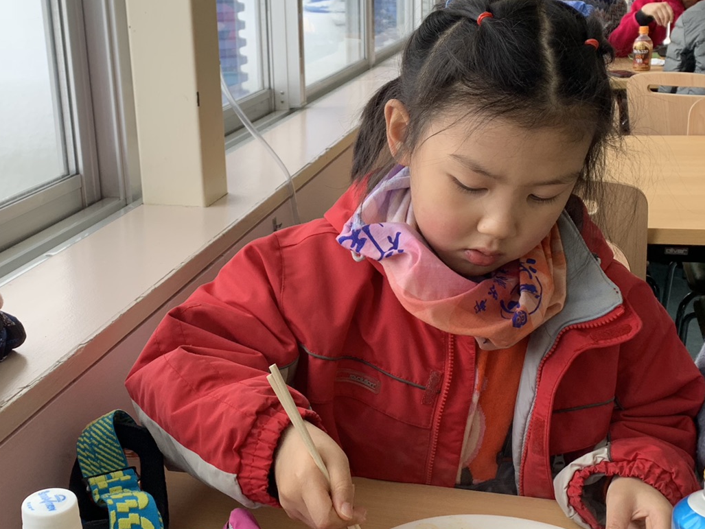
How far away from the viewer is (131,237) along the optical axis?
1681mm

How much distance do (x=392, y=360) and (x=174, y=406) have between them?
34cm

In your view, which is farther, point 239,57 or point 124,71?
point 239,57

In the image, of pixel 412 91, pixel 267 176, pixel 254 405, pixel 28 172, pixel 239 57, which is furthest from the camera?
pixel 239 57

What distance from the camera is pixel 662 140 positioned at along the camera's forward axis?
2888 mm

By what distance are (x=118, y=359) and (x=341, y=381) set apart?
1.03 ft

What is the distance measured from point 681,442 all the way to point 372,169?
1.75ft

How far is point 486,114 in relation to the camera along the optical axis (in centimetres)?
112

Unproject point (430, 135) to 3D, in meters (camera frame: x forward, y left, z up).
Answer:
(1.17, -0.09, 0.16)

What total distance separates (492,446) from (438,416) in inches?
3.6

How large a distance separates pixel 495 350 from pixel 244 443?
0.42 m

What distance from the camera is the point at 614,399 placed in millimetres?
1267

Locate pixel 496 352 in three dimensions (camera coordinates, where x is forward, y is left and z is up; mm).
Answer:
(1281, -188, -116)

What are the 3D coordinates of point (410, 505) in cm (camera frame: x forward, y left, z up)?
(112, -7, -28)

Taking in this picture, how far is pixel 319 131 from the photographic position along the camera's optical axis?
2.77 m

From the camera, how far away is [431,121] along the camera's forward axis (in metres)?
1.18

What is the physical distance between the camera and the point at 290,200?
7.12ft

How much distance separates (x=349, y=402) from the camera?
1.30m

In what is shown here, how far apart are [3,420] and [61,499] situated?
1.36ft

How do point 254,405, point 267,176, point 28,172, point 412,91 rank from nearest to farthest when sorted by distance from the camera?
point 254,405
point 412,91
point 28,172
point 267,176

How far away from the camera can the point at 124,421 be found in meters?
1.09

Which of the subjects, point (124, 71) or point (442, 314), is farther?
point (124, 71)

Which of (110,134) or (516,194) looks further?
(110,134)
